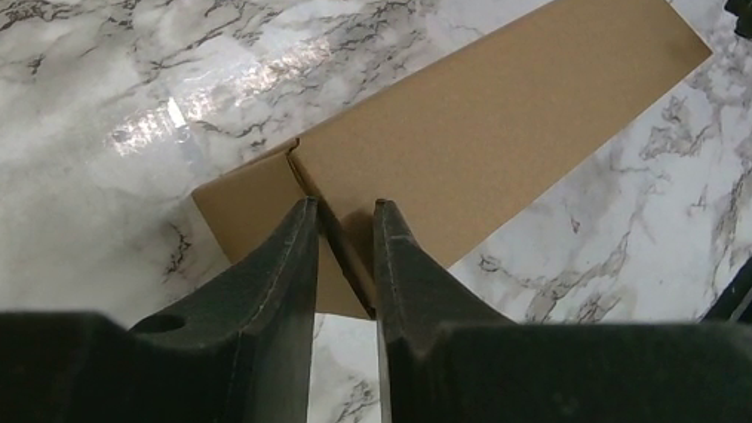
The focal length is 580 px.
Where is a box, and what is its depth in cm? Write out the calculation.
Pixel: (463, 143)
Edge pixels: (422, 69), (503, 223)
Apparent size = √((503 − 422)² + (223 − 69)²) = 174 px
Physical size ≈ 5.1 cm
Depth = focal length × physical size / apparent size = 580 × 5.1 / 174 = 17.0 cm
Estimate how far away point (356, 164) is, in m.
0.155
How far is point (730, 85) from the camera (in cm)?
44.3
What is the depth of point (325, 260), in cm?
15.7
